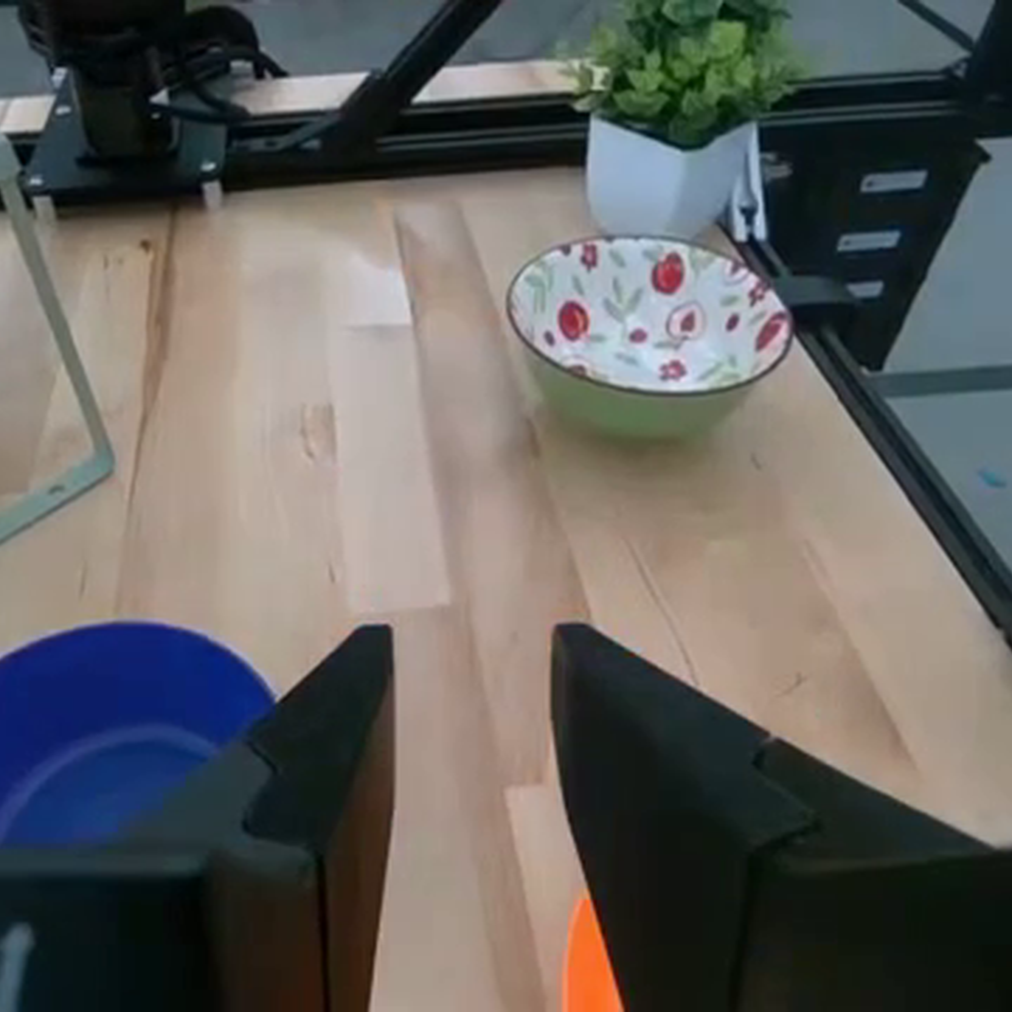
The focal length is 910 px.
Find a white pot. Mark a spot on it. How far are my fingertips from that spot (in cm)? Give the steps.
Where the fingertips would meet: at (479, 673), depth ≈ 11.0 cm
White pot: at (659, 186), depth ≈ 48.9 cm
Forward = object depth − fingertip depth = 48.9 − 11.0 = 37.9 cm
Right of the fingertips ≈ 13.2 cm
Down from the fingertips ≈ -19.5 cm
Straight-line distance = √(forward² + right² + down²) = √(37.9² + 13.2² + (-19.5)²) = 44.6 cm
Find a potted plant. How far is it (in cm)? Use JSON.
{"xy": [690, 66], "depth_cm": 43.5}
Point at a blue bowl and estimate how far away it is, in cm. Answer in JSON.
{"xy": [66, 740], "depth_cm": 30.4}
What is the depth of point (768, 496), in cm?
38.8
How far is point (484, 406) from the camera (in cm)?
43.3
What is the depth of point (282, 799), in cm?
6.5
